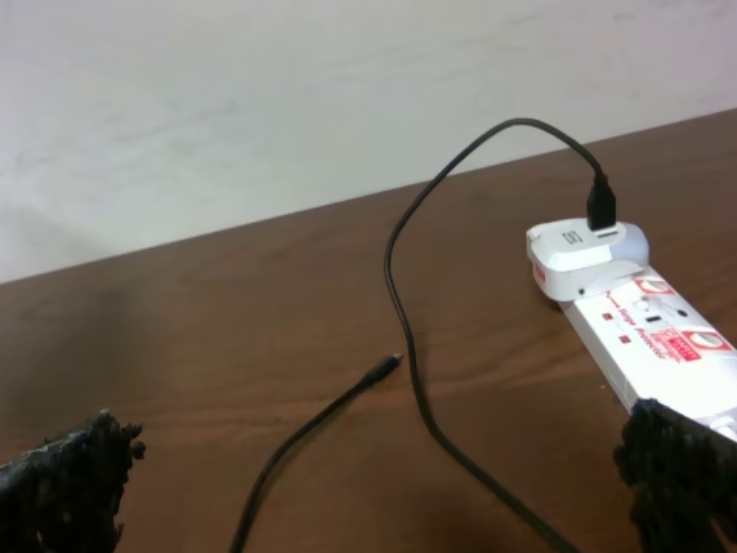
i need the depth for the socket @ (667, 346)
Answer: From where the picture was taken, the socket @ (667, 346) is about 278 mm away.
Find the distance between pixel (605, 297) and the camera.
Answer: Judging by eye, pixel (605, 297) is 323 mm from the camera.
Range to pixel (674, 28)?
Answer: Looking through the camera, pixel (674, 28) is about 533 mm away.
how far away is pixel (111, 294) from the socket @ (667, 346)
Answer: Going straight from the socket @ (667, 346) to pixel (111, 294) covers 538 mm.
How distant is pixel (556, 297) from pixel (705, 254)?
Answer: Straight-line distance, pixel (705, 254) to pixel (556, 297): 140 mm.
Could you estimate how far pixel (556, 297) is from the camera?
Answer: The depth of pixel (556, 297) is 334 mm.
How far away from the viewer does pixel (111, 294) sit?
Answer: From where the picture was taken, pixel (111, 294) is about 559 mm away.
